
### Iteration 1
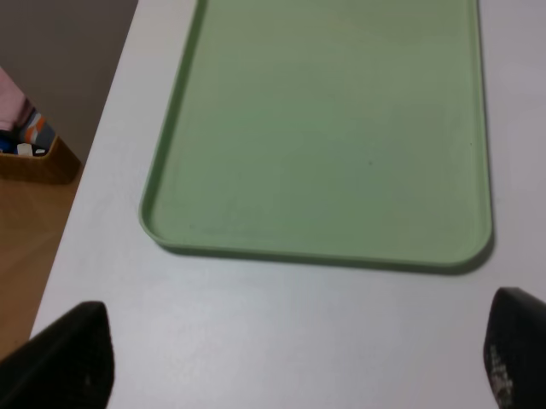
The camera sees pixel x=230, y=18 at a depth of 52.3 centimetres.

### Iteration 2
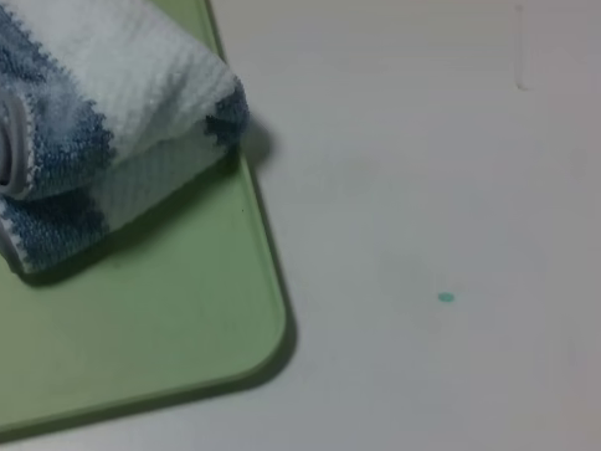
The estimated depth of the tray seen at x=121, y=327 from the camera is 40.2 centimetres.
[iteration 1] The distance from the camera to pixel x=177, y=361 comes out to 36.7 centimetres.
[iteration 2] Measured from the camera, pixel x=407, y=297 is 41.4 centimetres away.
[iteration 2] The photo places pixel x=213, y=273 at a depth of 42.1 centimetres.
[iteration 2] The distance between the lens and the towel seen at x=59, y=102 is 40.0 centimetres.
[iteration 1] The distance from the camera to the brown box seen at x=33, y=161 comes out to 143.0 centimetres.
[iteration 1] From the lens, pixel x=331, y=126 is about 44.2 centimetres away.
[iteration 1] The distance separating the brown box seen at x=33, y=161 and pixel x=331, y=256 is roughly 126.4 centimetres.
